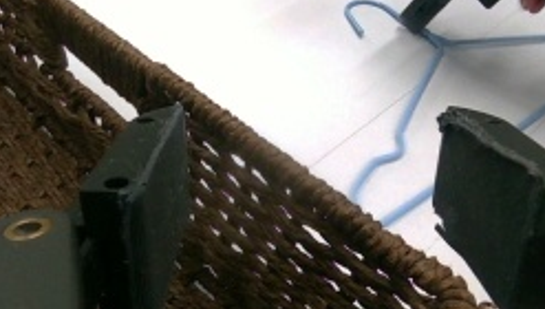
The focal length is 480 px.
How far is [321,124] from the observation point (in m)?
0.347

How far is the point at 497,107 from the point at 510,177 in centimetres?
33.2

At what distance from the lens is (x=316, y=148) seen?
329 mm

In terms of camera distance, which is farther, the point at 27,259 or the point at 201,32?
the point at 201,32

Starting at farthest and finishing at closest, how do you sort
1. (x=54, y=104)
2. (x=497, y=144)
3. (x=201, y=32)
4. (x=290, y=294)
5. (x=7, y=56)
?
(x=201, y=32) > (x=7, y=56) > (x=54, y=104) > (x=290, y=294) > (x=497, y=144)

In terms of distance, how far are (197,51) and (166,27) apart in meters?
0.042

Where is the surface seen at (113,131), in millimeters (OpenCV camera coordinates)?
(-80, -11, 243)

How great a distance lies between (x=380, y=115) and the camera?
360 mm

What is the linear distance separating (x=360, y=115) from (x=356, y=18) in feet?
0.443

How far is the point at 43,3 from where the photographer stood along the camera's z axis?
0.233m

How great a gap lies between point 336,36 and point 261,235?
0.282 metres

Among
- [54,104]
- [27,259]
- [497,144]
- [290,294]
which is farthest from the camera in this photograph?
[54,104]

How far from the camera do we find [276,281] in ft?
0.634

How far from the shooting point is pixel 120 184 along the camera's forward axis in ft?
0.267

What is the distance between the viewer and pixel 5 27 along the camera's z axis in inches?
11.22

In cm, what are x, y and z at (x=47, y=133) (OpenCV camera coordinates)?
(-14.3, -1.3, 30.7)

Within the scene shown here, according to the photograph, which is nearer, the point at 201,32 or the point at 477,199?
the point at 477,199

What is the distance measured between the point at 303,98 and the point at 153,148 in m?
0.281

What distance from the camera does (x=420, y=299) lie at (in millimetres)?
138

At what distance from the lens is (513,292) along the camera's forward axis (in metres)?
0.084

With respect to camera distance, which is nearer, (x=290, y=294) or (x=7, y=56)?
(x=290, y=294)

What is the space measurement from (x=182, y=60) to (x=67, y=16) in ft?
0.523

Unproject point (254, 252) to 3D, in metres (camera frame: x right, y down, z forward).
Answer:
(-0.007, 0.041, 0.195)
